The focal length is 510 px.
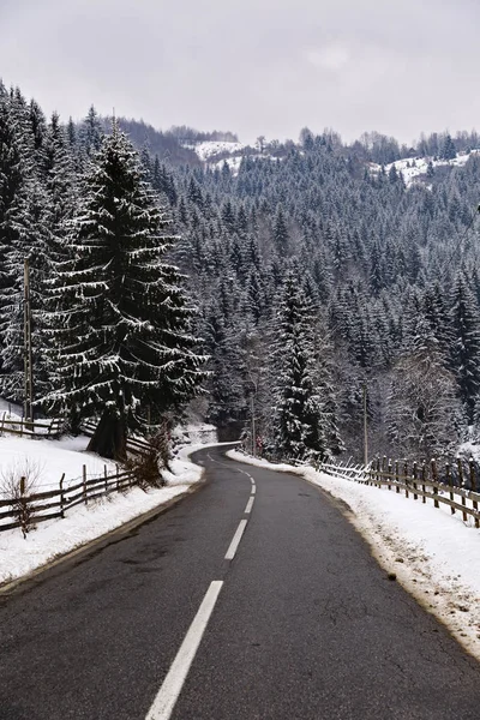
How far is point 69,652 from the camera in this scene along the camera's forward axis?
4.54 m

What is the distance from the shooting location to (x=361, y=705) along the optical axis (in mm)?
3633

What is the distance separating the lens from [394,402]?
58469 mm

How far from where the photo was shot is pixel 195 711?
11.6 feet

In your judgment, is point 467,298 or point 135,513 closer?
point 135,513

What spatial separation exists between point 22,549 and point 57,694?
5696 millimetres

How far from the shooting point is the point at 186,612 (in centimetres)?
555

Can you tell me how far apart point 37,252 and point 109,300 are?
20218 mm

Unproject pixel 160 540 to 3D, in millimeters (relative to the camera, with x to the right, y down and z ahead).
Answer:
(-1548, 3503, 9898)

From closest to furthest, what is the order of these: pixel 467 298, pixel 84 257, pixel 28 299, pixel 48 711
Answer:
pixel 48 711 < pixel 84 257 < pixel 28 299 < pixel 467 298

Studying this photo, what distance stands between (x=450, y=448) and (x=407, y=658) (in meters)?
47.5

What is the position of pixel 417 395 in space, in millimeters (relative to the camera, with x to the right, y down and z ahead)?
(16863, 3373, 48625)

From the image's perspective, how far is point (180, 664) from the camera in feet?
13.9

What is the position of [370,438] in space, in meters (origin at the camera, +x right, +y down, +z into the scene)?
(17.98, 10.86, 70.50)

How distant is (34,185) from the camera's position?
46219 millimetres

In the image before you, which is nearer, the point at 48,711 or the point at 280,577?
the point at 48,711

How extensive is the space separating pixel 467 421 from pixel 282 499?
5404cm

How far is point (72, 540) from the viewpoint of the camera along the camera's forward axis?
9953 millimetres

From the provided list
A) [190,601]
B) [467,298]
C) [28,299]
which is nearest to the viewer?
[190,601]

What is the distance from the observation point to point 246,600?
5941 millimetres

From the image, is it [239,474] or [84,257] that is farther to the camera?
[239,474]

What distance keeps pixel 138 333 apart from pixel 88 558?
47.7 feet

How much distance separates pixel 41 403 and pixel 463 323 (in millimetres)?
61665
